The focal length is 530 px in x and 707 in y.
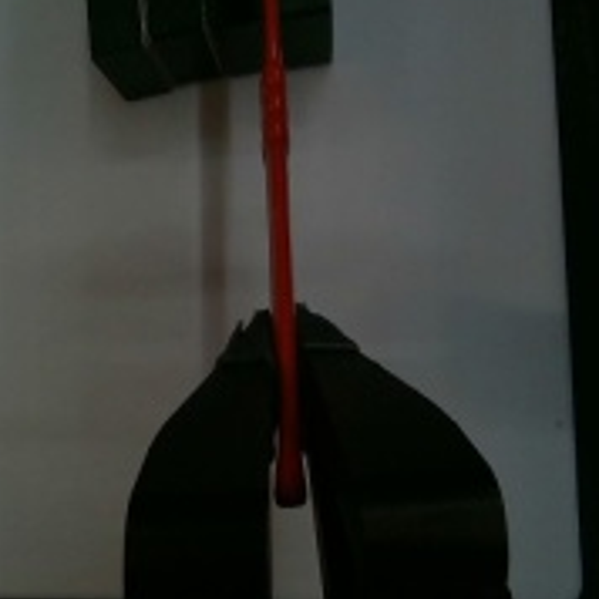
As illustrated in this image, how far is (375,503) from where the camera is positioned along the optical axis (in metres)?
0.073

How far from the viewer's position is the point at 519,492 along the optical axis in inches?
7.80

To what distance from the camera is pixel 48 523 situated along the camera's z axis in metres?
0.203

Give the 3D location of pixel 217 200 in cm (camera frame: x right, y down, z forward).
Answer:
(-3.3, -2.9, 20.6)

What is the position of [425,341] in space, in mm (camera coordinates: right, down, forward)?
(47, 12, 201)

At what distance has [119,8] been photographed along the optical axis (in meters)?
0.170

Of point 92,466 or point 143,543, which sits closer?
point 143,543

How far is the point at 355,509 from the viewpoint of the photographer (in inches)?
2.92

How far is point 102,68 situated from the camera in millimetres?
179

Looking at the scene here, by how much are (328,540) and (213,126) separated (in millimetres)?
138

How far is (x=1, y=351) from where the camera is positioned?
0.679ft

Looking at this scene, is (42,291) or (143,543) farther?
(42,291)

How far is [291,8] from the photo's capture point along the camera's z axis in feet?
0.562

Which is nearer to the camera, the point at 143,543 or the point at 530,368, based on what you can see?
the point at 143,543

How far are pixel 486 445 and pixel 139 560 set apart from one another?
0.158 metres

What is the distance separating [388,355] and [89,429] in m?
0.119

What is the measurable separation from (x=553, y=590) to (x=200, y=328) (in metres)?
0.148

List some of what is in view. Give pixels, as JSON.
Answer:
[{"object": "red toy knife", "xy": [270, 163]}]
